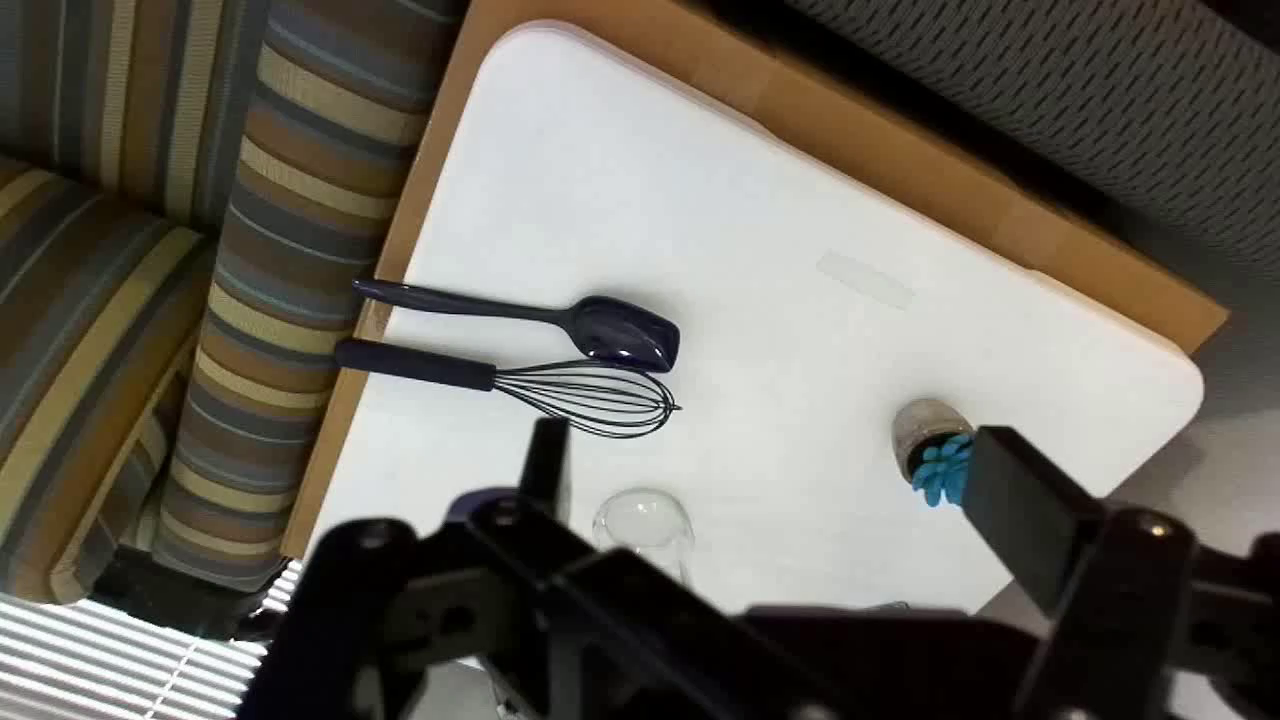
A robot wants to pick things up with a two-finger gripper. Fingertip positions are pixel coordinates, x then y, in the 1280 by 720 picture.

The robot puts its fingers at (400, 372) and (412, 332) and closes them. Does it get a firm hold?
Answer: Yes

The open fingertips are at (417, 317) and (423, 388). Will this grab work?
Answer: Yes

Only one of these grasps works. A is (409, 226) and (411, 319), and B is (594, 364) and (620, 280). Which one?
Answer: B

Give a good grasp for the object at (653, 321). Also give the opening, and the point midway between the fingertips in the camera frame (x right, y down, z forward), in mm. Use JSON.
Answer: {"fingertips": [[579, 359], [600, 273]], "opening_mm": 75, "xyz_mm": [-40, -34, 547]}

